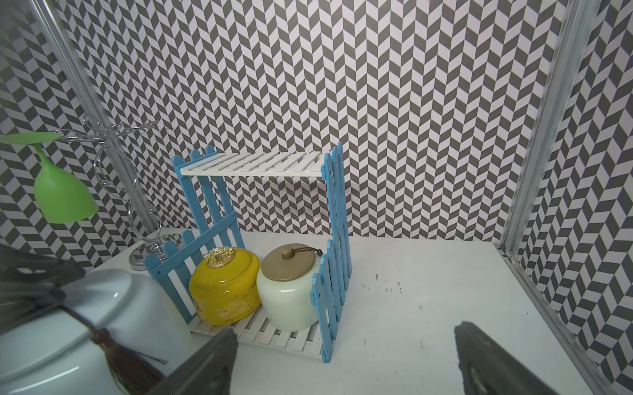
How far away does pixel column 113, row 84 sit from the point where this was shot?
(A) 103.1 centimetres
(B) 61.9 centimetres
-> (B)
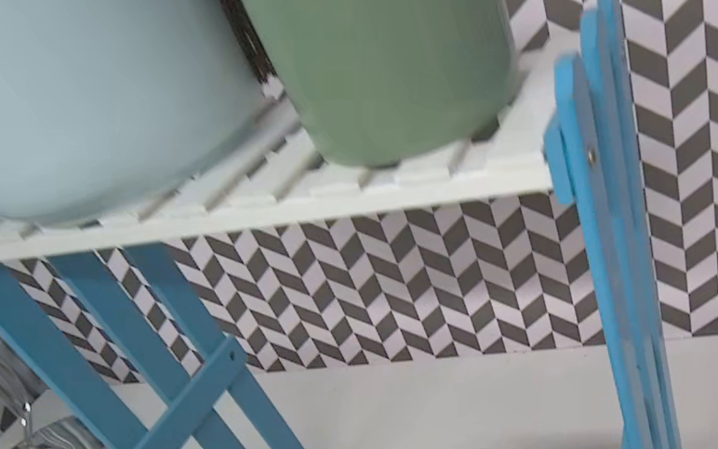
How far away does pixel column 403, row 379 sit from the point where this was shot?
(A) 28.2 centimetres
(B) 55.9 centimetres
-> (B)
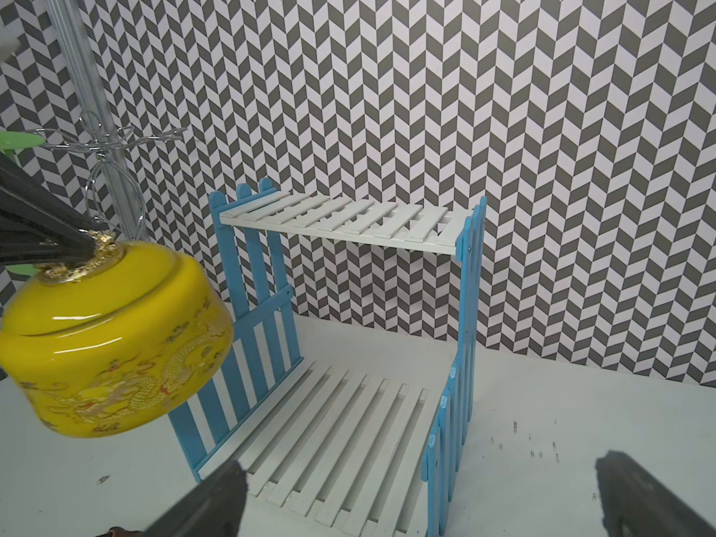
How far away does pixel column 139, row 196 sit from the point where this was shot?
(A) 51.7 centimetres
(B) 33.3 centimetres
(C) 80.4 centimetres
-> (C)
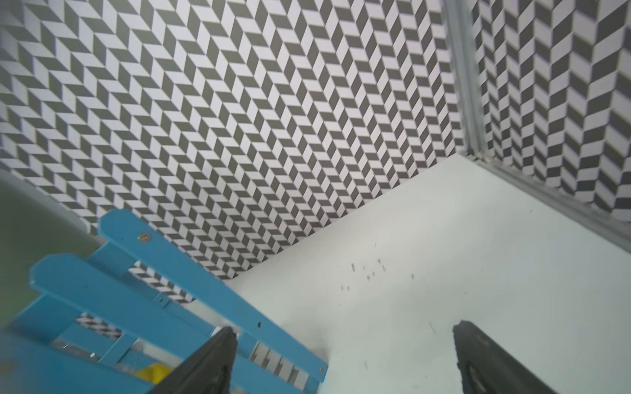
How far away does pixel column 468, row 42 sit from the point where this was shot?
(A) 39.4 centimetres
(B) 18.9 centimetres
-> (A)
